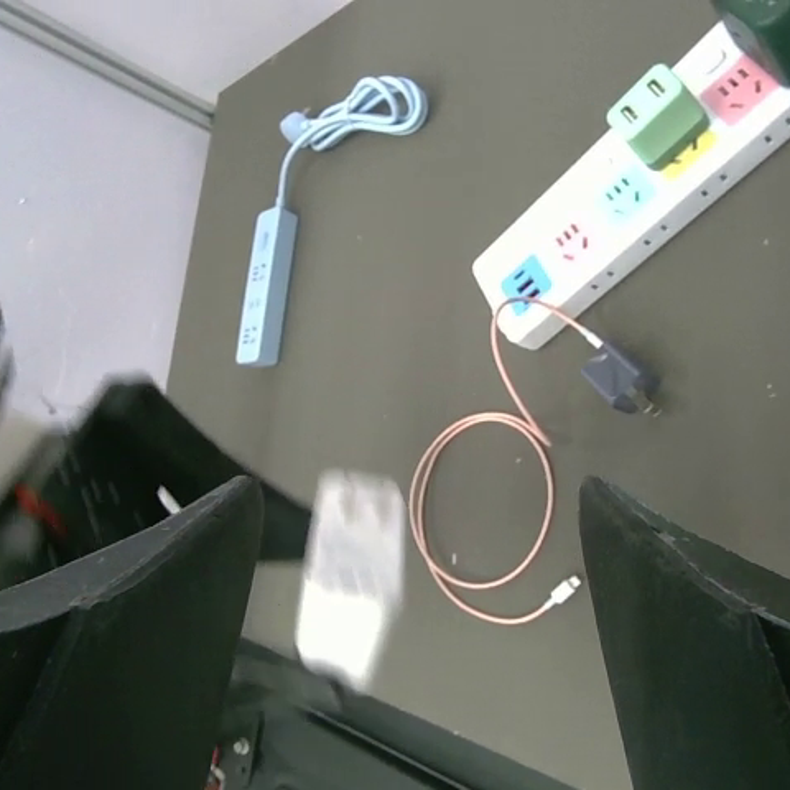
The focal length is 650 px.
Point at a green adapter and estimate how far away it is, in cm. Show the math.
Pixel: (652, 116)
Edge pixels: (631, 87), (686, 147)
Span in pixels = √((686 − 631)² + (147 − 87)²) = 81 px
Actual span ≈ 4.7 cm
Depth = focal length × actual span / span in pixels = 650 × 4.7 / 81 = 37.7 cm
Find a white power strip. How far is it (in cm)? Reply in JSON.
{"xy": [685, 181], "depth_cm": 37.3}
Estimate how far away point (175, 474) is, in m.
0.266
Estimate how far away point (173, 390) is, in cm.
85.7
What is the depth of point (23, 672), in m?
0.061
